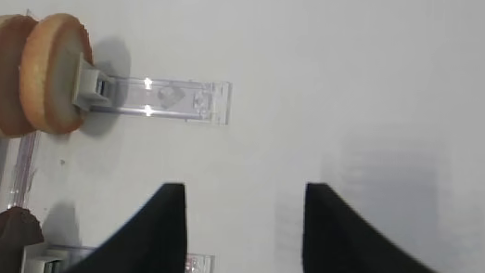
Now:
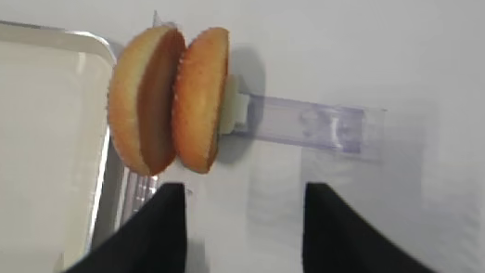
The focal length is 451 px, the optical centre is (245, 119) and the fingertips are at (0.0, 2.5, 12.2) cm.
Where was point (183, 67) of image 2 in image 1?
[25, 43]
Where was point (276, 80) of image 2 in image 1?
[141, 63]
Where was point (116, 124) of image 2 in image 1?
out of view
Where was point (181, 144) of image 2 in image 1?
[22, 104]
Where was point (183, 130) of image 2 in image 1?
[22, 92]
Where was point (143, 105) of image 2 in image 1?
out of view
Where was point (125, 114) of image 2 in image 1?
out of view
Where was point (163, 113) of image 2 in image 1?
[12, 83]
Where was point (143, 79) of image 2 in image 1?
out of view
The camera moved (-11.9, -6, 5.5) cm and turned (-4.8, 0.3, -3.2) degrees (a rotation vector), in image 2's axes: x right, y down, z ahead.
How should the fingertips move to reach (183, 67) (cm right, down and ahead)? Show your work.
In image 1: (25, 43)
Lens distortion: small
Corrected for the turn = (25, 43) rotated by (4.8, -0.3, 3.2) degrees = (24, -9)
Shift in x = 24 - 183 = -159 px
Pixels from centre = 24 - 245 = -221 px
Depth = (focal length * move right - pixels from centre * move ahead) / shift = (451 * (-11.9) - (-221) * 5.5) / (-159) = (-5366.9 - (-1215.5)) / (-159) = -4151.4 / (-159) = 26.1 cm
Right of the camera = (x - centre x) * depth / focal length = (183 - 245) * 26.1 / 451 = -3.6 cm
Down from the camera = (y - centre y) * depth / focal length = (67 - 119) * 26.1 / 451 = -3.0 cm
From the fingertips = (right, down, depth) - fingertips = (-3.6, -3.0, 26.1) - (0.0, 2.5, 12.2) = (-3.6, -5.5, 13.9) cm
Between the fingers? no
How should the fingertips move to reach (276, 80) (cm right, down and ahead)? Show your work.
In image 1: (141, 63)
Lens distortion: small
Corrected for the turn = (141, 63) rotated by (4.8, -0.3, 3.2) degrees = (141, 18)
Shift in x = 141 - 276 = -135 px
Pixels from centre = 141 - 245 = -104 px
Depth = (focal length * move right - pixels from centre * move ahead) / shift = (451 * (-11.9) - (-104) * 5.5) / (-135) = (-5366.9 - (-572)) / (-135) = -4794.9 / (-135) = 35.5 cm
Right of the camera = (x - centre x) * depth / focal length = (276 - 245) * 35.5 / 451 = 2.4 cm
Down from the camera = (y - centre y) * depth / focal length = (80 - 119) * 35.5 / 451 = -3.1 cm
From the fingertips = (right, down, depth) - fingertips = (2.4, -3.1, 35.5) - (0.0, 2.5, 12.2) = (2.4, -5.6, 23.3) cm
Between the fingers? no
